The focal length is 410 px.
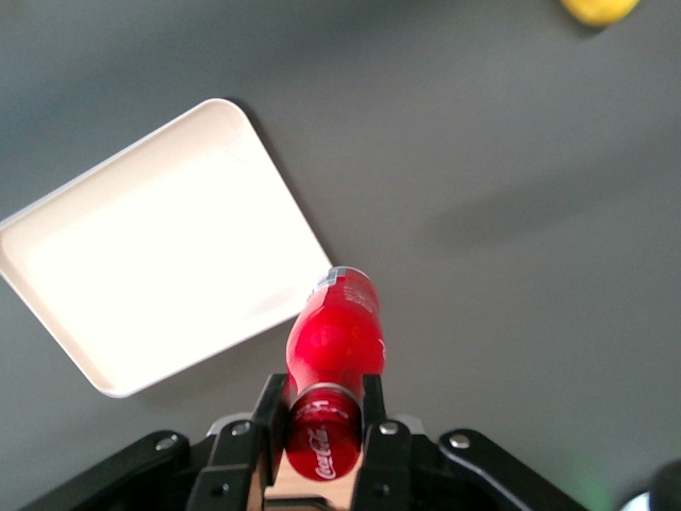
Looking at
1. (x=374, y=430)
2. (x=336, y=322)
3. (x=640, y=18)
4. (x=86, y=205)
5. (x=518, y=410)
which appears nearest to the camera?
(x=374, y=430)

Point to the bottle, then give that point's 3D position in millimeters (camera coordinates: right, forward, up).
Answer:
(336, 341), at (-4, 190, -39)

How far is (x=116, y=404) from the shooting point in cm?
56.0

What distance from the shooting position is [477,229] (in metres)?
0.475

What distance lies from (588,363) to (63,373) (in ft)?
2.280

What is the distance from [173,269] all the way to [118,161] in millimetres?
138

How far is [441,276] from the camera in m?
0.494

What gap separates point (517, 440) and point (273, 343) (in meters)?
0.362

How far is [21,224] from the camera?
48.2cm

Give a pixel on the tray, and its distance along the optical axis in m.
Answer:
(160, 250), 0.490 m

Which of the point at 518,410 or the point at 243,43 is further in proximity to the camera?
the point at 518,410

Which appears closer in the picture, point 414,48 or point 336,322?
point 336,322

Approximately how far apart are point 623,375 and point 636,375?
0.70 inches

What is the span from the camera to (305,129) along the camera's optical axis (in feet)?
1.464

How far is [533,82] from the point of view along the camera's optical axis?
427 mm

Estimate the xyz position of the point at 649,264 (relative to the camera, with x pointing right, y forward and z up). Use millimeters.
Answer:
(362, 483, -10)

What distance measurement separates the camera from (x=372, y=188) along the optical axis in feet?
1.525

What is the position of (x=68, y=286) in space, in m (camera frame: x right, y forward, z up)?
(-0.345, 0.507, -0.038)

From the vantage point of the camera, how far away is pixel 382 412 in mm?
119
